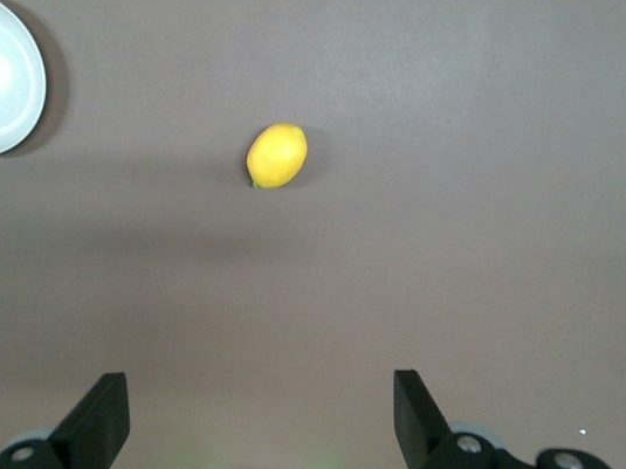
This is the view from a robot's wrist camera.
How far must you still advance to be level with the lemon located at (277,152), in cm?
37.3 cm

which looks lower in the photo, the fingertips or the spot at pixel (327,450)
the spot at pixel (327,450)

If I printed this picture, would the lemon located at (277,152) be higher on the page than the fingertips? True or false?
true

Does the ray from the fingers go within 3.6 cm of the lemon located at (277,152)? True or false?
false

